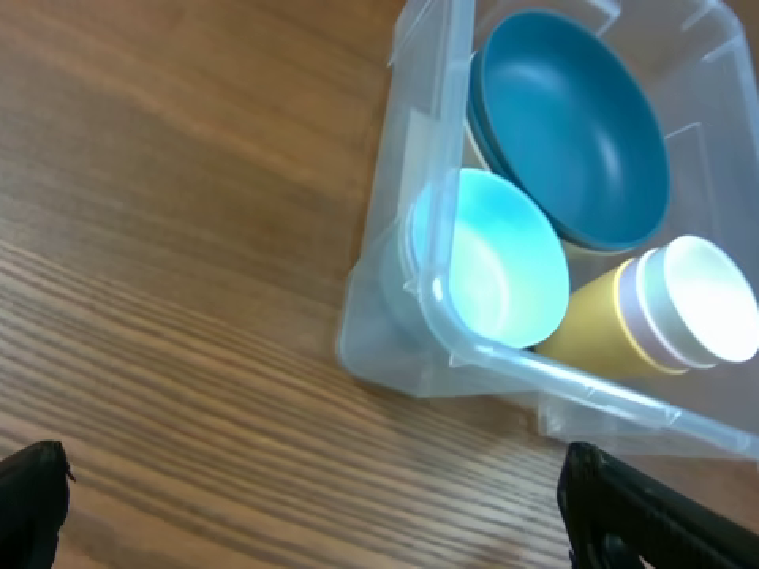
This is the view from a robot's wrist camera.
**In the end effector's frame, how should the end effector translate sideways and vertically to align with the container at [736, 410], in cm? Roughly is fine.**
27 to the right / 14 down

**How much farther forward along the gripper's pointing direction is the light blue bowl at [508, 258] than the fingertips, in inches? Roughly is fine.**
10

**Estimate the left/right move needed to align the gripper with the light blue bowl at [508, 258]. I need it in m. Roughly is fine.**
0.14 to the right

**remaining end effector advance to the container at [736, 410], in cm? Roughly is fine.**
19

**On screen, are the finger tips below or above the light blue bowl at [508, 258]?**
below

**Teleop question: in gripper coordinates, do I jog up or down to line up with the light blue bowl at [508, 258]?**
down

